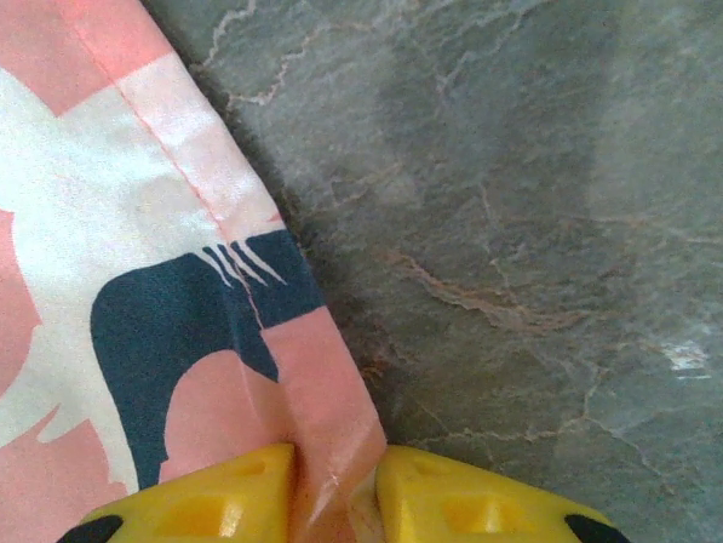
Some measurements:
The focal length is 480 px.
gripper-frame in-plane end effector move to the salmon-pink shark-print garment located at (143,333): 3.6cm left / 2.8cm up
